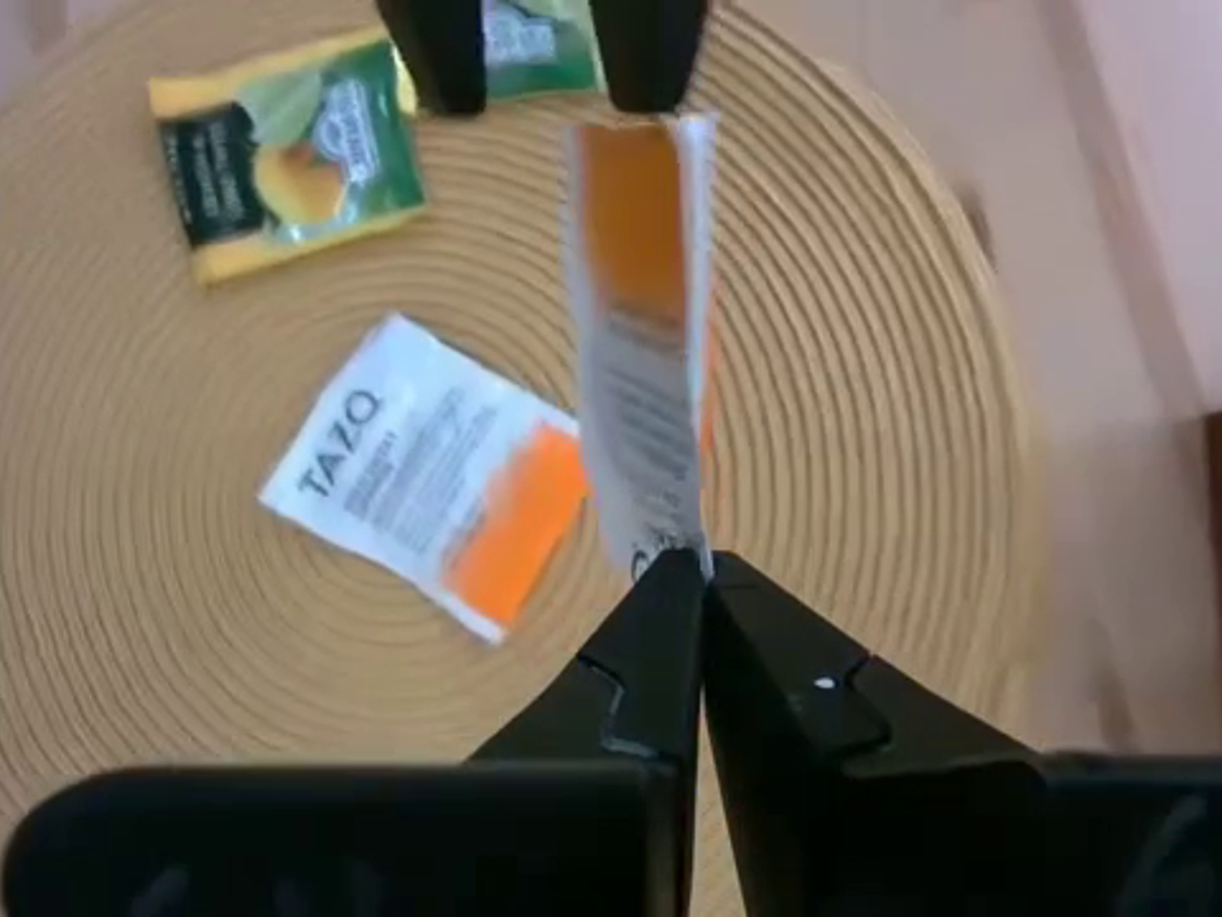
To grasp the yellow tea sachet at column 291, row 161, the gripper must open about 7.4 centimeters.
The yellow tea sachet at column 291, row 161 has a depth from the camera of 24.8 centimeters.
